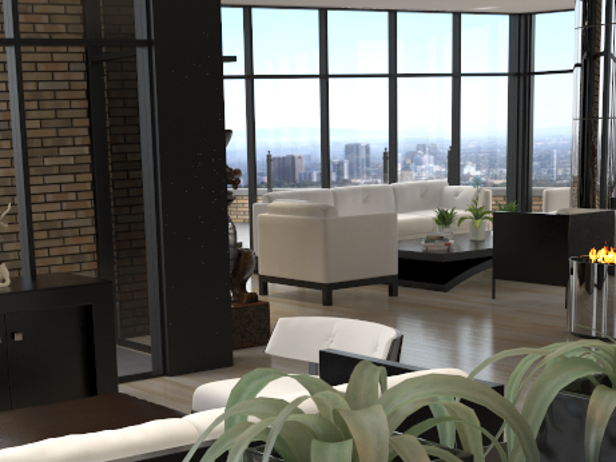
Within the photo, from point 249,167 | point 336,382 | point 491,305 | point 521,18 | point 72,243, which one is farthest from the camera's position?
point 521,18

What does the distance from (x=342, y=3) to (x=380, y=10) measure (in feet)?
3.02

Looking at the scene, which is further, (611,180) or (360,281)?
(360,281)

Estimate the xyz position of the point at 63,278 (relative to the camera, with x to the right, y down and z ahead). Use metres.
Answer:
(-1.34, 0.26, 6.41)

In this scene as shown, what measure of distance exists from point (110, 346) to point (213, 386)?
4.69 ft

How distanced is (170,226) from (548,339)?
2.82m

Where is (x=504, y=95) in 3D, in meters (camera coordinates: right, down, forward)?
(2.35, -1.60, 14.82)

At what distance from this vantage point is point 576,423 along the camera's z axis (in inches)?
50.0

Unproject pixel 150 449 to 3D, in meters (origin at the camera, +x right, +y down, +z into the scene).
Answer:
(-0.38, 0.53, 2.79)

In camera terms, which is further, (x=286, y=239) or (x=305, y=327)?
(x=286, y=239)

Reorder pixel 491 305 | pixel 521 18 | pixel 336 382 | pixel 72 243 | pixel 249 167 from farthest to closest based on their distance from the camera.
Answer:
1. pixel 521 18
2. pixel 249 167
3. pixel 491 305
4. pixel 72 243
5. pixel 336 382

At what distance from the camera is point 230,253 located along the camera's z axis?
8239 mm

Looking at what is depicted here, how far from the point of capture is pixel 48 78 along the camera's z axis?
6.82m

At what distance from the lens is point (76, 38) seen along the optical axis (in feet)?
22.7

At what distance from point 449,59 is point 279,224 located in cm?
456

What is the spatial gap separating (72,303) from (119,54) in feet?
5.70

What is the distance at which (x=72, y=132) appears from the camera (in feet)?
22.7

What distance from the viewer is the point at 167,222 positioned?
7.24 meters

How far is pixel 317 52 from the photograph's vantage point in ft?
42.8

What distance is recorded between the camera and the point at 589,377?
1310mm

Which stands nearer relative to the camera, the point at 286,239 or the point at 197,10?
the point at 197,10

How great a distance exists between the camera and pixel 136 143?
7200mm

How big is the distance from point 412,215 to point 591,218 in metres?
3.37
